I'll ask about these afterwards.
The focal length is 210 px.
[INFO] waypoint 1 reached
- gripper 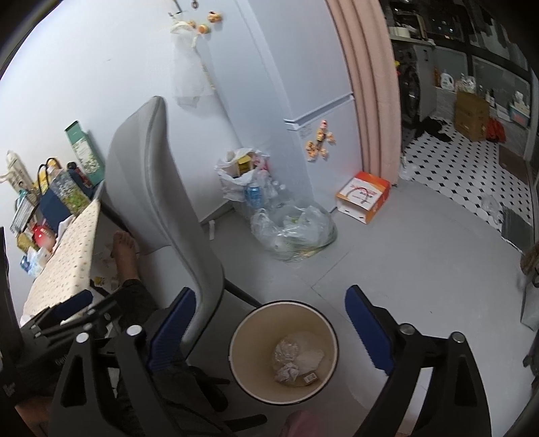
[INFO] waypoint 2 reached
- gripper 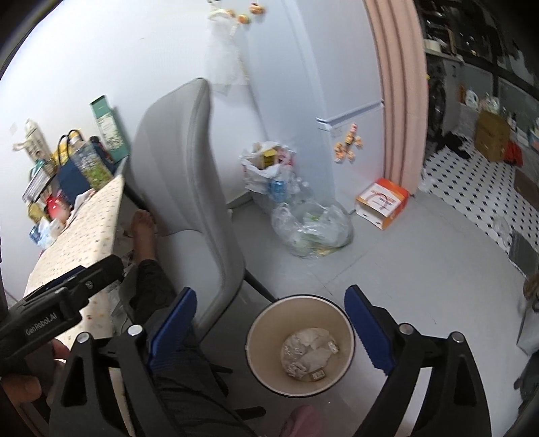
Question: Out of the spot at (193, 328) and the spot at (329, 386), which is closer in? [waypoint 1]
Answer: spot at (193, 328)

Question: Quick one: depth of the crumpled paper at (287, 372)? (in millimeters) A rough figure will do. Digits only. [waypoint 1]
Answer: 515

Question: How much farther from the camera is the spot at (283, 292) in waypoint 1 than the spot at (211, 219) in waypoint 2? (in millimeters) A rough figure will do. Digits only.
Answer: 511

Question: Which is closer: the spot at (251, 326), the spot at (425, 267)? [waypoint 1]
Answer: spot at (251, 326)

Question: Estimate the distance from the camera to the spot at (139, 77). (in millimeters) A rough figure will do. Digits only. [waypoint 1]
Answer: 659

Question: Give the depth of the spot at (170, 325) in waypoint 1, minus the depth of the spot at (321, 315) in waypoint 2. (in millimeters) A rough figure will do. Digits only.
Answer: -429

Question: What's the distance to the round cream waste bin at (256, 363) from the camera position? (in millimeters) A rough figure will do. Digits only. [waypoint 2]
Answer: 405

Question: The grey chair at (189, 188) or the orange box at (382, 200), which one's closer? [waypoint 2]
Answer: grey chair

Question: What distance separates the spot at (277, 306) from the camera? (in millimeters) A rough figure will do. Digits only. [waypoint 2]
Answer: 470

